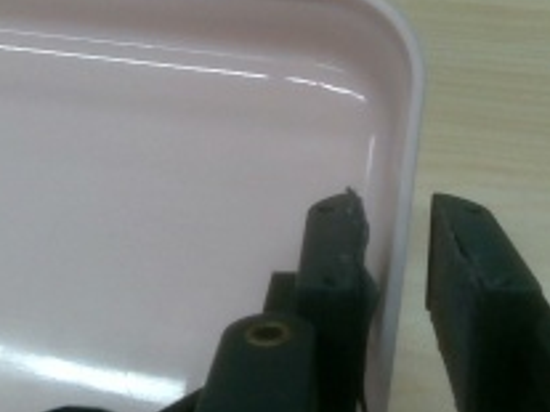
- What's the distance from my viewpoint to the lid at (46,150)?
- 201 mm
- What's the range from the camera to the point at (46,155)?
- 200 mm
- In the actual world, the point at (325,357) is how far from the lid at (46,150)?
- 153 mm
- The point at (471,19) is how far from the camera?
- 228 mm
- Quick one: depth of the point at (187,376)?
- 172 mm
